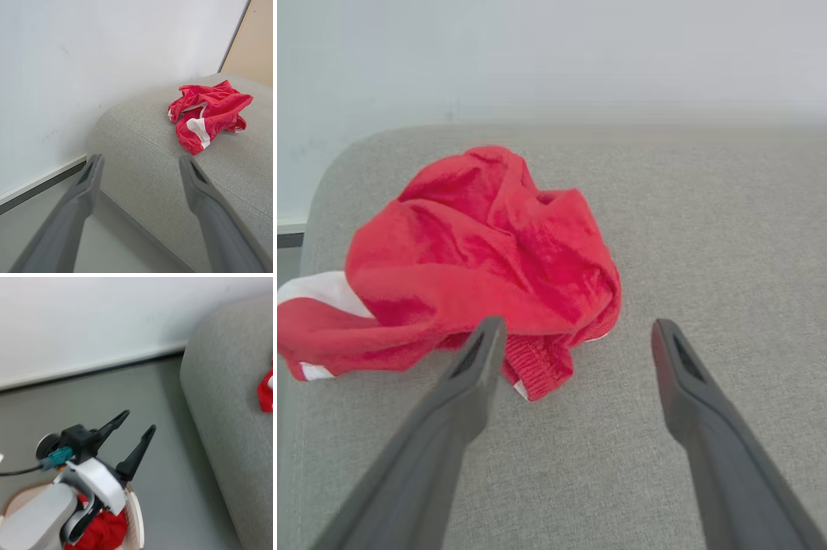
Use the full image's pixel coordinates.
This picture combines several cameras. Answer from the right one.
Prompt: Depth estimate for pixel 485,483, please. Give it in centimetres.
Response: Maybe 21.2 centimetres.

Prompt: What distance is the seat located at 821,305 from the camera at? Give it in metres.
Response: Roughly 0.278 metres from the viewpoint.

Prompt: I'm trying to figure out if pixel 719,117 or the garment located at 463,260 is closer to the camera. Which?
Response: That's the garment located at 463,260.

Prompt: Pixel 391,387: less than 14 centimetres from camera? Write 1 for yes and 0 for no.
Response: 0

